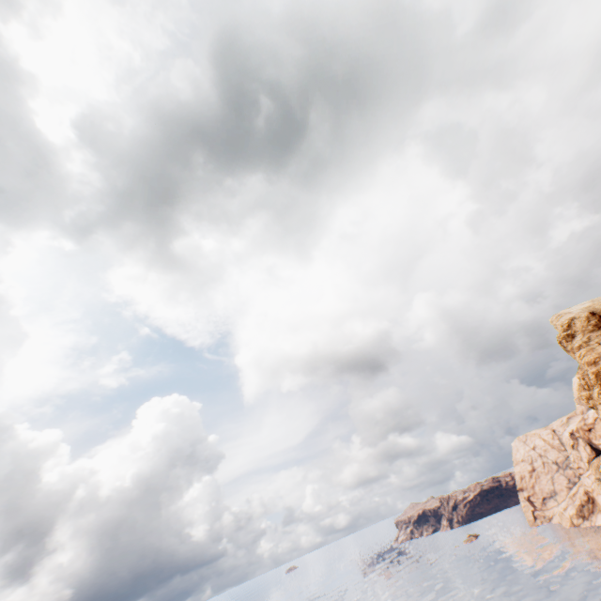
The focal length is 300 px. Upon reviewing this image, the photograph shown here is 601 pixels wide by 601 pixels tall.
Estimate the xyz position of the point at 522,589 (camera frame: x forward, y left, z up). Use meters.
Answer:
(72.38, -53.49, -69.55)

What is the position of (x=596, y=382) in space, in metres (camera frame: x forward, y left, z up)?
(44.00, -43.38, -12.03)

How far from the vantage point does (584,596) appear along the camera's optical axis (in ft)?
195

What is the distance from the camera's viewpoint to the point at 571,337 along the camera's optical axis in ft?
181

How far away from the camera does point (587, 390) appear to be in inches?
1919

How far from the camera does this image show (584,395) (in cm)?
4944

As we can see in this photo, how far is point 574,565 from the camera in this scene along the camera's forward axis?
72.8m

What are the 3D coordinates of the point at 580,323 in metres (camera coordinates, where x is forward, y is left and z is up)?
(53.88, -50.26, -4.12)

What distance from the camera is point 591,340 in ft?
169

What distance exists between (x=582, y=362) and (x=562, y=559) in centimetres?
6803

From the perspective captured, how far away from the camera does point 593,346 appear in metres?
49.8

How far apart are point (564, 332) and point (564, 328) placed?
34.6 inches

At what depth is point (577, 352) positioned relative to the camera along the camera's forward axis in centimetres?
5094

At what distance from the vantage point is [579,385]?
5088 centimetres
